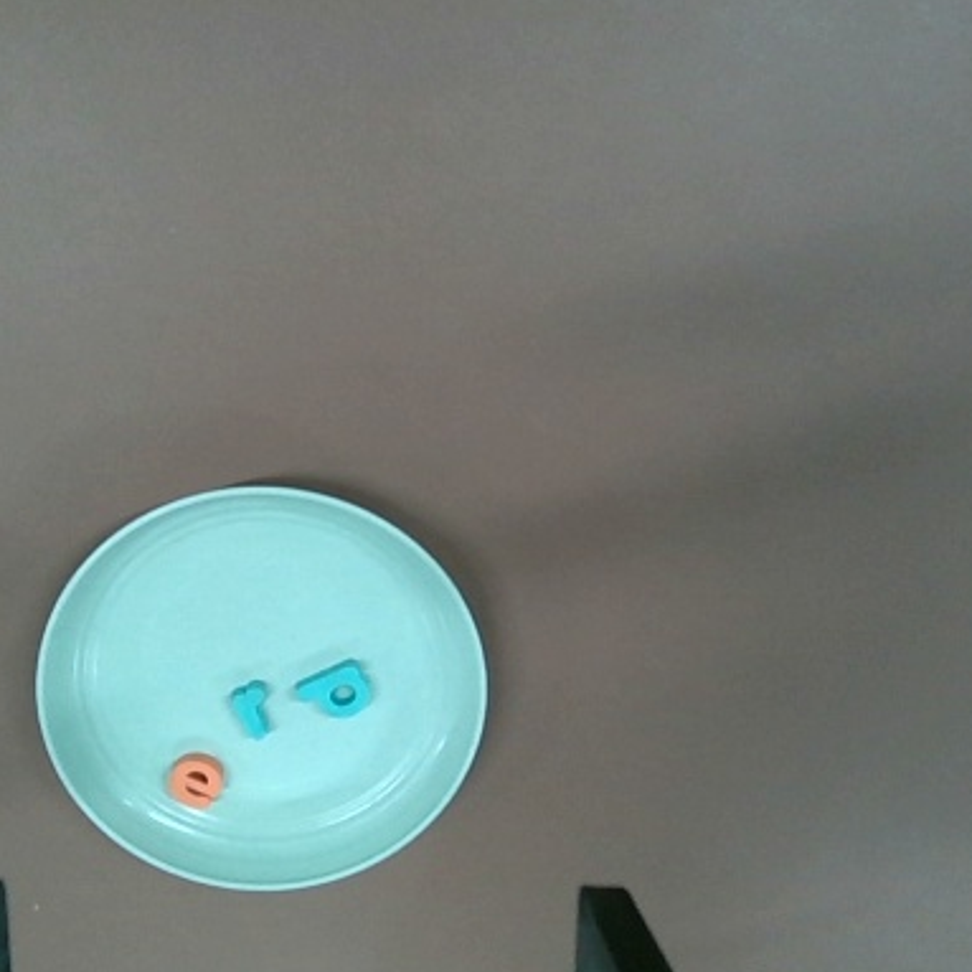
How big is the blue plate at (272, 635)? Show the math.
Physical size: about 19.9 cm
Edge pixels: (36, 689), (486, 689)
Size in the image = 486 - 36 = 450 px
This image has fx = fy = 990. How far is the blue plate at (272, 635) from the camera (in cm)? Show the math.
Depth = focal length * physical size / size in the image = 990 * 19.9 / 450 = 43.8 cm
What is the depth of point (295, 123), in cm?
38.3
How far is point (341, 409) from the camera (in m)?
0.42
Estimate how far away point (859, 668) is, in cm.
47.0
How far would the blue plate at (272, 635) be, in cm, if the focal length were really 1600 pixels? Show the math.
Depth = focal length * physical size / size in the image = 1600 * 19.9 / 450 = 70.8 cm
